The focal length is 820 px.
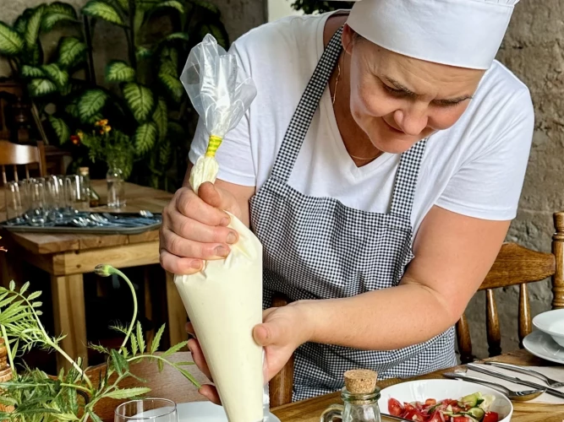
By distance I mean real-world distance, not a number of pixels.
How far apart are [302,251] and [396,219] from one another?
0.19 meters

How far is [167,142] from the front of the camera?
18.9 feet

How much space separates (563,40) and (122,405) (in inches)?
85.9

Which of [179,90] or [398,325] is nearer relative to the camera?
[398,325]

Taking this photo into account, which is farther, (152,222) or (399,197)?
(152,222)

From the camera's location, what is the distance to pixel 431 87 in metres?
1.26

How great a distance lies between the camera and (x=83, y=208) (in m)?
3.65

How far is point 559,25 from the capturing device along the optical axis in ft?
8.76

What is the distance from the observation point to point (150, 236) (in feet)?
9.97

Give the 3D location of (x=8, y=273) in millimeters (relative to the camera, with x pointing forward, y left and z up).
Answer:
(3291, 1084, -246)

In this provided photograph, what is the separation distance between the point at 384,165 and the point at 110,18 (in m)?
4.24

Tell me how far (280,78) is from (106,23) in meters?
4.60

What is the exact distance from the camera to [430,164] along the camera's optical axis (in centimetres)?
156

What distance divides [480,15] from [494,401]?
597mm

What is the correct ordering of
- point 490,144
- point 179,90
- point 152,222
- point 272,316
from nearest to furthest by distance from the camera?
1. point 272,316
2. point 490,144
3. point 152,222
4. point 179,90

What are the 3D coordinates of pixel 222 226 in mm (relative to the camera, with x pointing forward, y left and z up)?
(1000, 72, -19)

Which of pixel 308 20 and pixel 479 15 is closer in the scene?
pixel 479 15

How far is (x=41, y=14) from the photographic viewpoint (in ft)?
18.0

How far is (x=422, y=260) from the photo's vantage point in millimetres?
1455

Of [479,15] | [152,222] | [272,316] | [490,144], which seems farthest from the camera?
[152,222]

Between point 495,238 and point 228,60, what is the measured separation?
66 cm

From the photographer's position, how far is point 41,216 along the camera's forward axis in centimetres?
324

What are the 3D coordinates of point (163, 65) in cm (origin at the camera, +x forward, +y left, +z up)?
(554, 79, 98)
